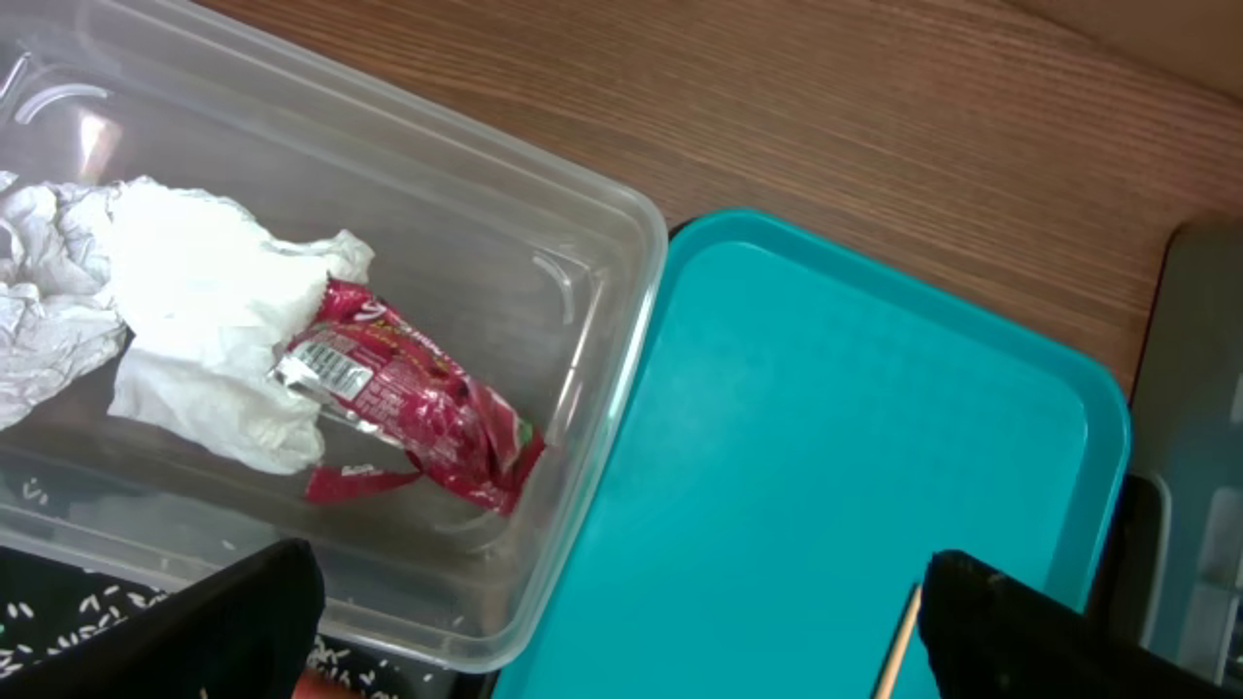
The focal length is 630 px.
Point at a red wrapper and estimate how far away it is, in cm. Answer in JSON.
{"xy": [360, 360], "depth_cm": 25.0}
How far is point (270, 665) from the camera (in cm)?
8.3
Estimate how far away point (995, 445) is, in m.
0.370
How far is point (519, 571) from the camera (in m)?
0.315
